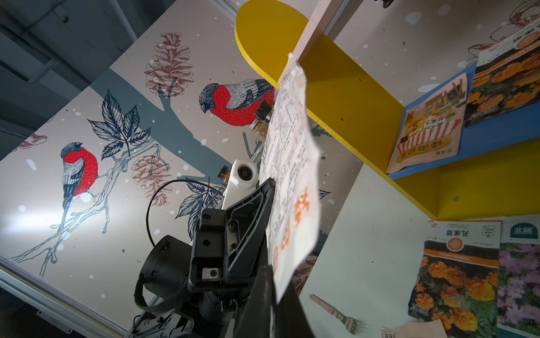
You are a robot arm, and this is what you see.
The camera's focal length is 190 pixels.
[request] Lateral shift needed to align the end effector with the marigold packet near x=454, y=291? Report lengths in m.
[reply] right by 0.283
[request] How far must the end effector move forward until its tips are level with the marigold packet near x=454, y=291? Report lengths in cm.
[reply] 12.1
